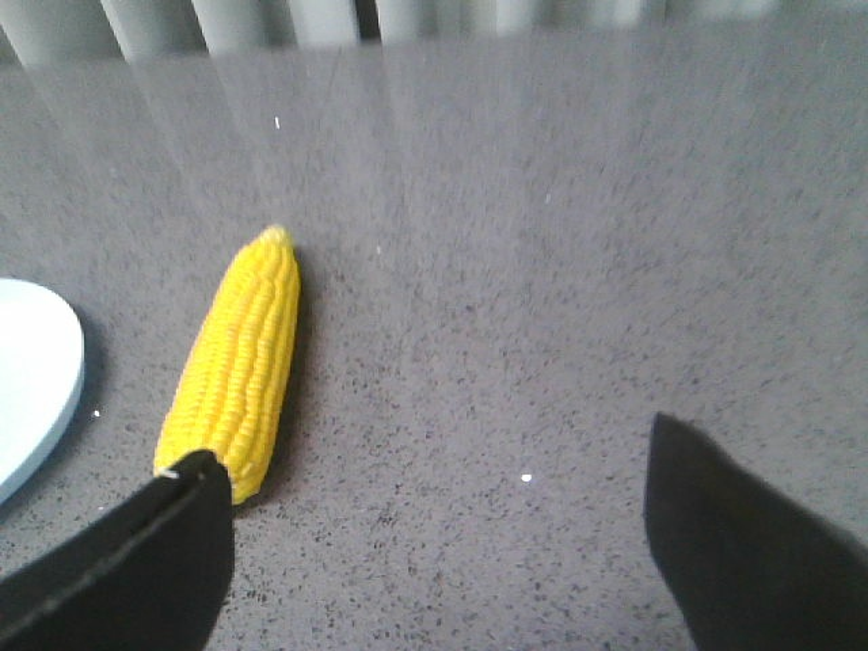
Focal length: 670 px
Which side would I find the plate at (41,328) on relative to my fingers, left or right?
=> left
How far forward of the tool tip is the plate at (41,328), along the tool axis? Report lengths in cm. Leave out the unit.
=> 26.3
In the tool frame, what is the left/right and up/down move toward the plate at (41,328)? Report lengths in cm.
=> left: 23.0 and down: 7.7
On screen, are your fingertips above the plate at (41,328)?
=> no
